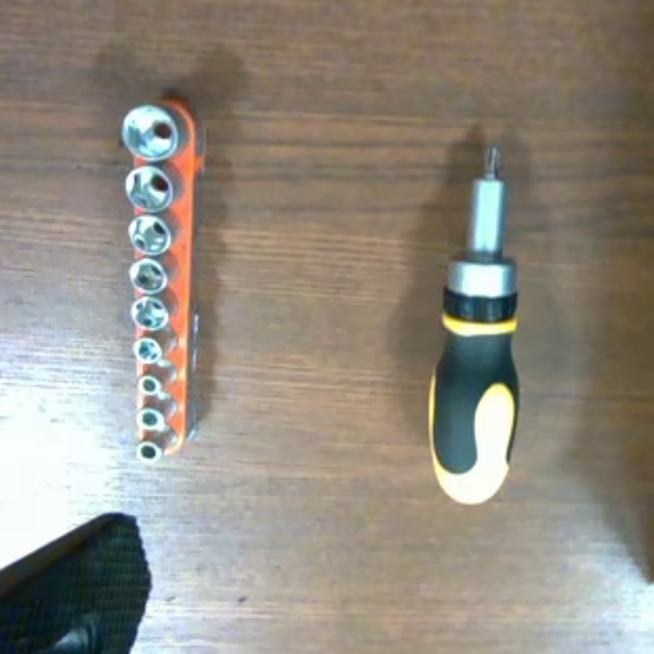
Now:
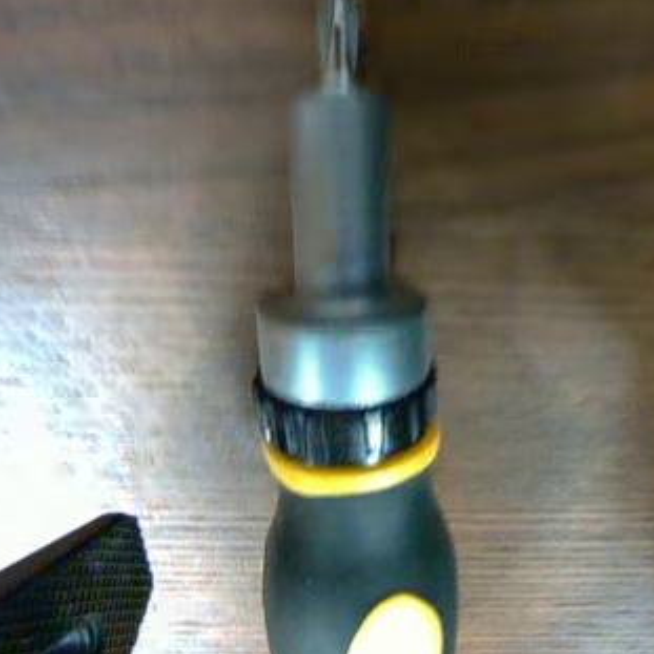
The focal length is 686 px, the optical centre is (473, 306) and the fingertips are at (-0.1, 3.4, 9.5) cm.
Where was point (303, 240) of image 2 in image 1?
[470, 233]
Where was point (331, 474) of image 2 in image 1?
[472, 323]
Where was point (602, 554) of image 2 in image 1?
[584, 409]
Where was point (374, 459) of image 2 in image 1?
[492, 319]
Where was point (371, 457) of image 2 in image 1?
[491, 318]
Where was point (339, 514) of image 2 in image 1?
[474, 344]
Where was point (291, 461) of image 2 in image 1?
[453, 318]
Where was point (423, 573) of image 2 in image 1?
[508, 378]
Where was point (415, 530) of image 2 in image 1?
[504, 358]
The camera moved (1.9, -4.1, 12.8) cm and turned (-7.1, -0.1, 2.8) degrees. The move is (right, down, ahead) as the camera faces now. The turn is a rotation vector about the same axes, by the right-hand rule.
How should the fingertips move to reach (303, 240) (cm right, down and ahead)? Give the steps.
Same point in image 1: (470, 233)
Lens distortion: small
With the camera's turn undone = (470, 233) rotated by (7.1, 0.1, -2.8) degrees = (465, 146)
Shift in x = 465 - 303 = 162 px
Pixels from centre = 465 - 473 = -8 px
Depth = (focal length * move right - pixels from centre * move ahead) / shift = (686 * 1.9 - (-8) * 12.8) / 162 = (1303.4 - (-102.4)) / 162 = 1405.8 / 162 = 8.7 cm
Right of the camera = (x - centre x) * depth / focal length = (303 - 473) * 8.7 / 686 = -2.2 cm
Down from the camera = (y - centre y) * depth / focal length = (240 - 306) * 8.7 / 686 = -0.8 cm
Offset = (right, down, depth) - fingertips = (-2.2, -0.8, 8.7) - (-0.1, 3.4, 9.5) = (-2.1, -4.2, -0.8) cm
Between the fingers? no
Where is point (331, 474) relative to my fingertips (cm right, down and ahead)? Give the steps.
Same point in image 1: (472, 323)
Lens distortion: small
With the camera's turn undone = (472, 323) rotated by (7.1, 0.1, -2.8) degrees = (472, 238)
Shift in y = 238 - 474 = -236 px
Pixels from centre = 238 - 306 = -68 px
Depth = (focal length * move down - pixels from centre * move ahead) / shift = (686 * (-4.1) - (-68) * 12.8) / (-236) = (-2812.6 - (-870.4)) / (-236) = -1942.2 / (-236) = 8.2 cm
Right of the camera = (x - centre x) * depth / focal length = (331 - 473) * 8.2 / 686 = -1.7 cm
Down from the camera = (y - centre y) * depth / focal length = (474 - 306) * 8.2 / 686 = 2.0 cm
Offset = (right, down, depth) - fingertips = (-1.7, 2.0, 8.2) - (-0.1, 3.4, 9.5) = (-1.6, -1.4, -1.3) cm
Between the fingers? maybe
